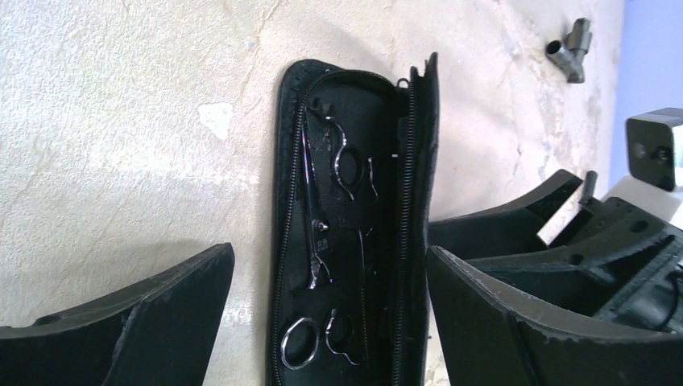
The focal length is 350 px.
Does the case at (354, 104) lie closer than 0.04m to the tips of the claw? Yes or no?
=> no
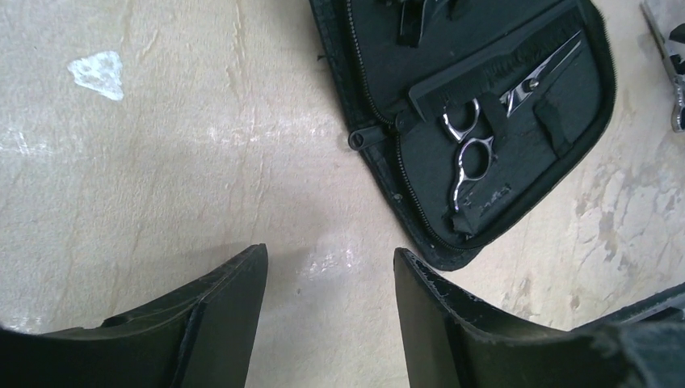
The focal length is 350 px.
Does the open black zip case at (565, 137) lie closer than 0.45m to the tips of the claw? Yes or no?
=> yes
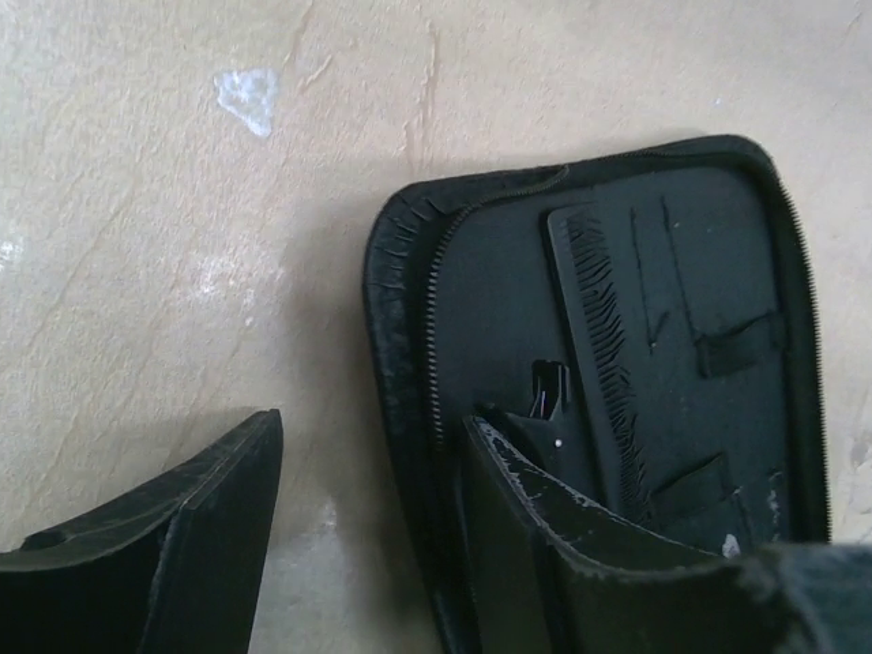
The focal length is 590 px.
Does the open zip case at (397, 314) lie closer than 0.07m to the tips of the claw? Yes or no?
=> yes
